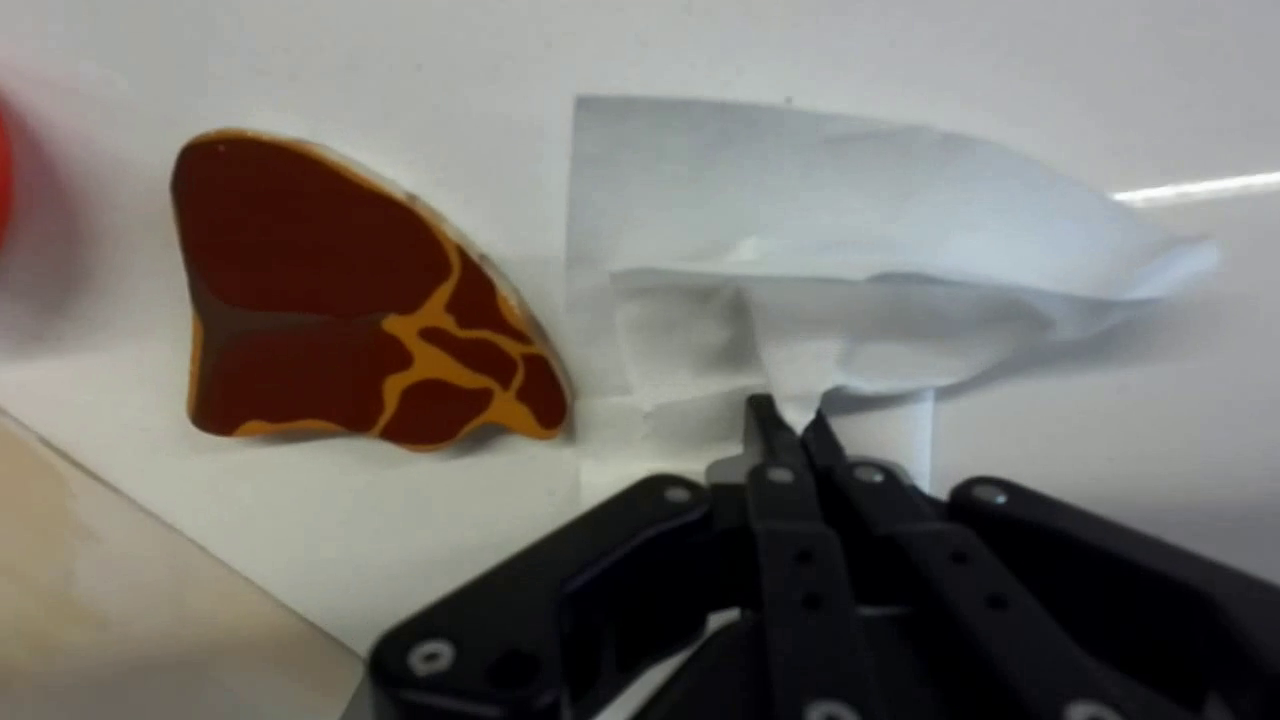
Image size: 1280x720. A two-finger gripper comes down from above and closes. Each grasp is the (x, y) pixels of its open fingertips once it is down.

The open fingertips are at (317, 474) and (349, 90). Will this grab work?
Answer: Yes

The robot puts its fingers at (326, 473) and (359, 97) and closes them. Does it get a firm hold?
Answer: Yes

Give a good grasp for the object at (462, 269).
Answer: [[388, 479], [389, 99]]

